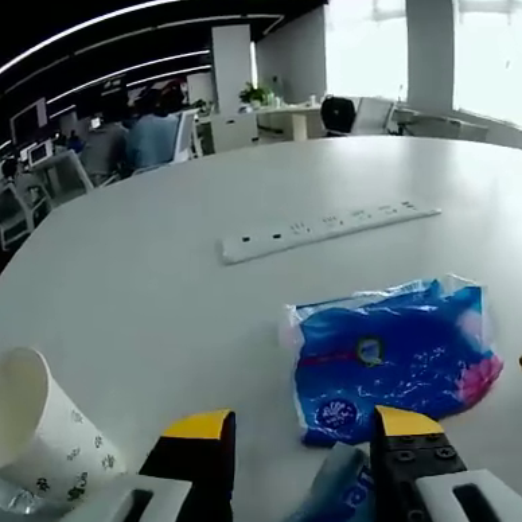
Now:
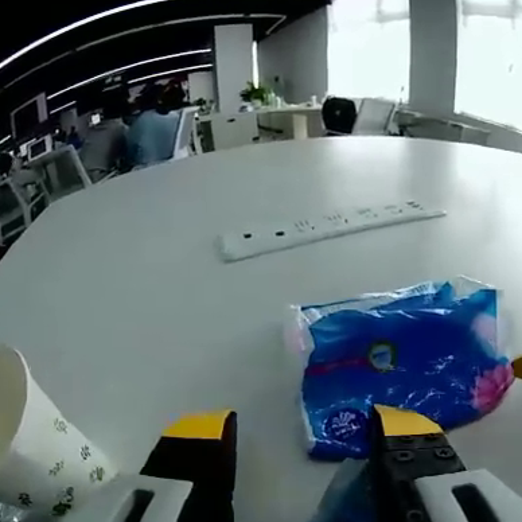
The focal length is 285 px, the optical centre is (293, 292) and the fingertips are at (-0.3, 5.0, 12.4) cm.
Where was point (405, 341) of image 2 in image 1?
[392, 336]
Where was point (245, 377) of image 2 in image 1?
[242, 373]
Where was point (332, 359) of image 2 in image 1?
[324, 353]
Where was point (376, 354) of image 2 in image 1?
[364, 348]
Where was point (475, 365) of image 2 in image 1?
[461, 359]
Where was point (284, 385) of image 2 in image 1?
[278, 379]
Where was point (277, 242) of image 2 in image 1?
[274, 245]
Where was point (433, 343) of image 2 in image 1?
[420, 338]
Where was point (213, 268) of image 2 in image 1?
[212, 271]
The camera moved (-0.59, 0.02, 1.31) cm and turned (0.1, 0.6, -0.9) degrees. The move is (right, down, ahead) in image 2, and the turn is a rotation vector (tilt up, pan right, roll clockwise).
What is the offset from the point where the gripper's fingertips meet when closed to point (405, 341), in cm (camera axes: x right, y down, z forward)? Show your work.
Match in image 1: (392, 336)
Lens distortion: too large to triangulate
Depth by eye: about 15.1 cm
Right of the camera: about 6.4 cm
Down from the camera: about 2.8 cm
From the fingertips = (right, down, depth) - fingertips = (6.4, 2.8, 15.1) - (-0.3, 5.0, 12.4) = (6.7, -2.2, 2.7) cm
Between the fingers? no
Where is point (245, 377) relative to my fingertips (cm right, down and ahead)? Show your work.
Match in image 1: (242, 373)
Lens distortion: small
Without the rotation = (242, 373) rotated by (-0.1, -0.6, 0.9) degrees = (238, 373)
Shift in x = 238 - 245 = -7 px, too small to triangulate
Depth by eye: about 16.2 cm
Right of the camera: about -2.8 cm
Down from the camera: about 5.0 cm
From the fingertips = (right, down, depth) - fingertips = (-2.8, 5.0, 16.2) - (-0.3, 5.0, 12.4) = (-2.5, 0.0, 3.8) cm
Between the fingers? no
